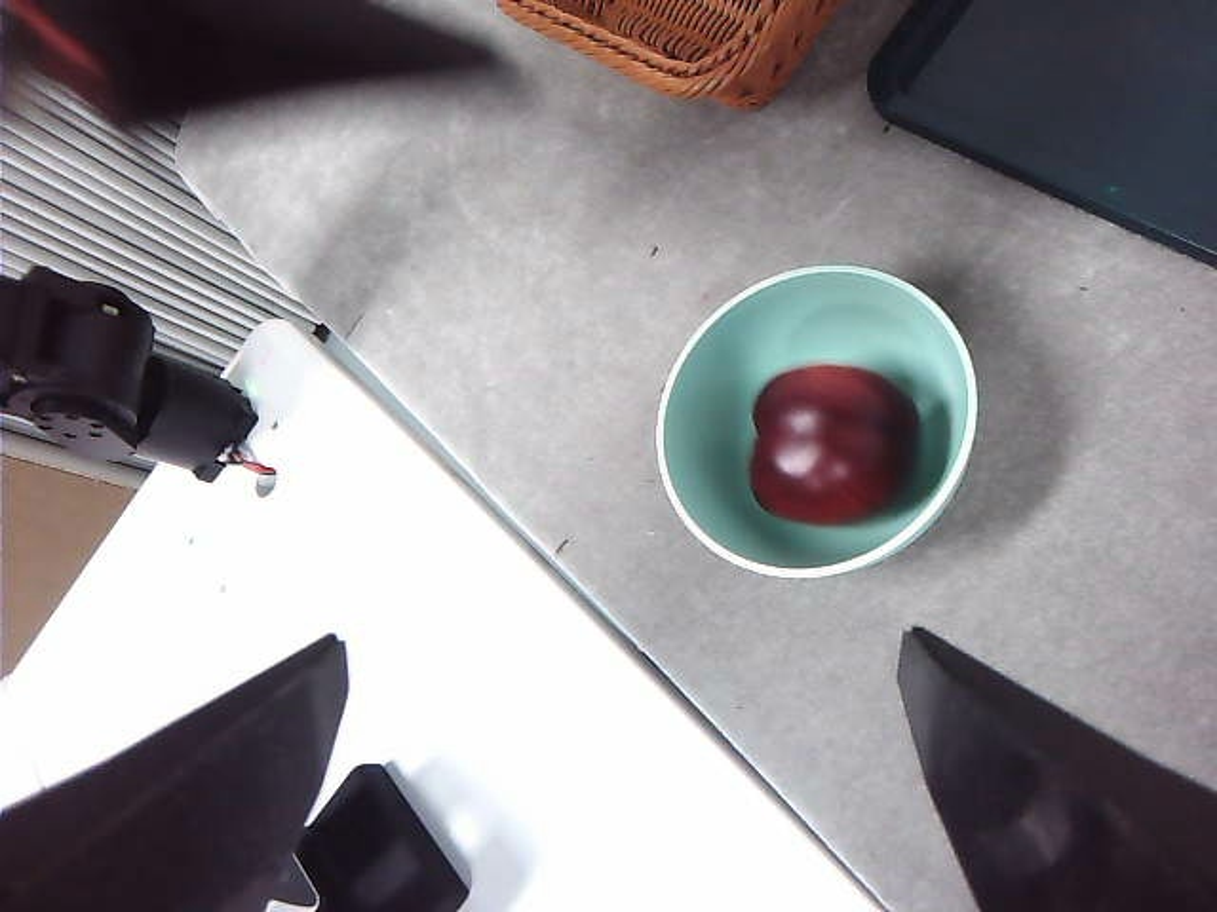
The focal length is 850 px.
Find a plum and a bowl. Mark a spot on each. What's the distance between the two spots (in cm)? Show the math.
Plum: pixel (831, 445), depth ≈ 30.8 cm
Bowl: pixel (837, 306), depth ≈ 34.4 cm
Difference in the image plane ≈ 5.7 cm
Depth difference = 34.4 - 30.8 = 3.6 cm
Total distance = sqrt(difference in the image plane^2 + depth difference^2) = sqrt(5.7^2 + 3.6^2) = 6.7 cm
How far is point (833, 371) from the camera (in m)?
0.32
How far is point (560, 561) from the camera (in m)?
0.42
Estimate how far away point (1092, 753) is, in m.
0.09
